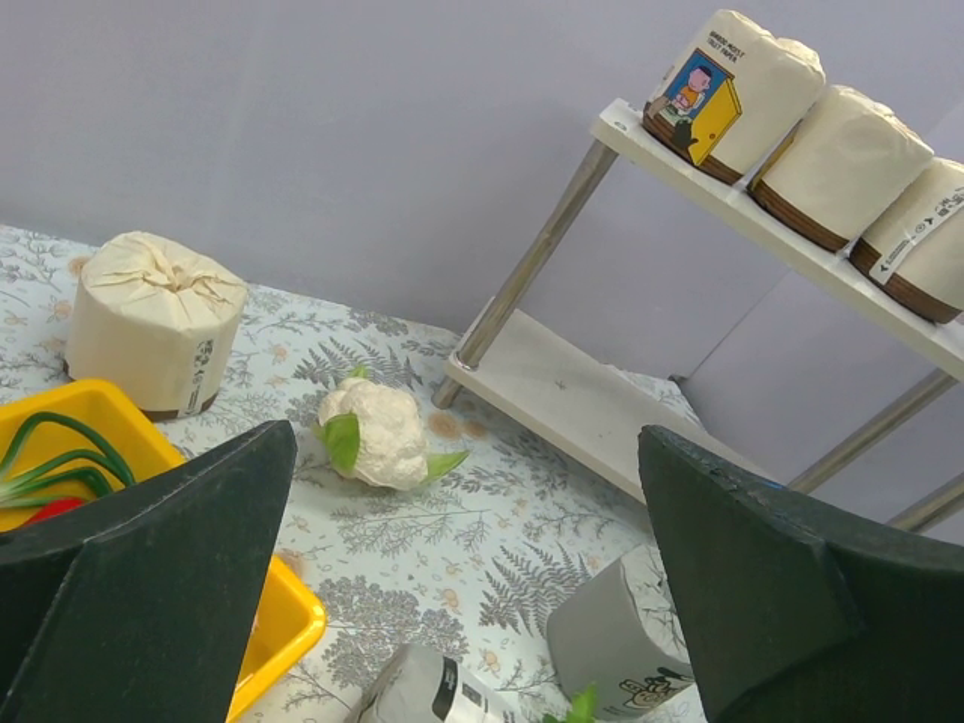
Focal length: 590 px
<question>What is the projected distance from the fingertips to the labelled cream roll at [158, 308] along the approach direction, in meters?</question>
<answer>approximately 0.222 meters</answer>
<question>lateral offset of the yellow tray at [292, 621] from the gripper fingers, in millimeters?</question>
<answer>left: 112 millimeters</answer>
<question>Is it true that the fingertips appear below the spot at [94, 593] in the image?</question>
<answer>no</answer>
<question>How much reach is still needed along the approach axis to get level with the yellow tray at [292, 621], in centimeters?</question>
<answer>approximately 3.3 centimeters</answer>
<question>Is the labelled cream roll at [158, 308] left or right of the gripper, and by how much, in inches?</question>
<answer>left: 8.9 inches</answer>
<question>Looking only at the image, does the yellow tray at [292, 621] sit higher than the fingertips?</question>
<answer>no</answer>
